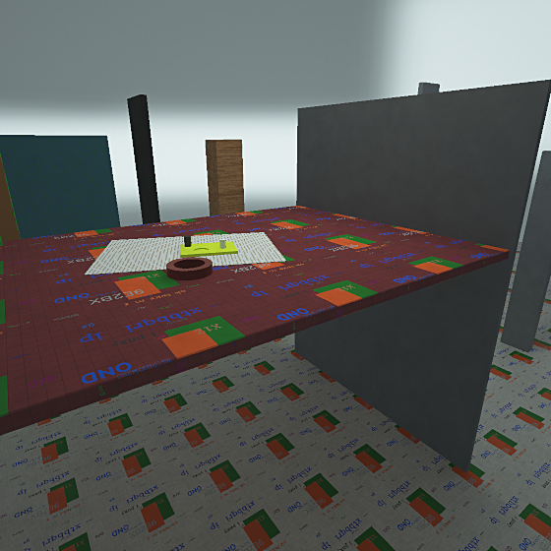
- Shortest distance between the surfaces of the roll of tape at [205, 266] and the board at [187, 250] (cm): 8
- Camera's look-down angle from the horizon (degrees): 20
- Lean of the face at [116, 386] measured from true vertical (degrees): 0
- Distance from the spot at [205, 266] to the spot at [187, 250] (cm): 21
